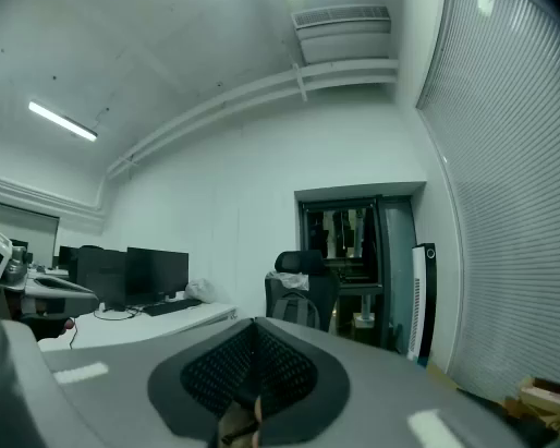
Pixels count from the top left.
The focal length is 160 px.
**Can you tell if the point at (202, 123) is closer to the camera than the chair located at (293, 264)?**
Nope.

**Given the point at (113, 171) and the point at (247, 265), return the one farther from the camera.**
point at (113, 171)

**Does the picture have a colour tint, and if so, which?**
Yes, a greenish tint

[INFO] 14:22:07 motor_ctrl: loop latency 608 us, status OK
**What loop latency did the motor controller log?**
608 us

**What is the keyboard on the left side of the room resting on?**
A white desk

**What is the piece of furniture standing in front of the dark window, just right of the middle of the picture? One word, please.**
Chair

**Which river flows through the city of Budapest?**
The Danube flows through Budapest.

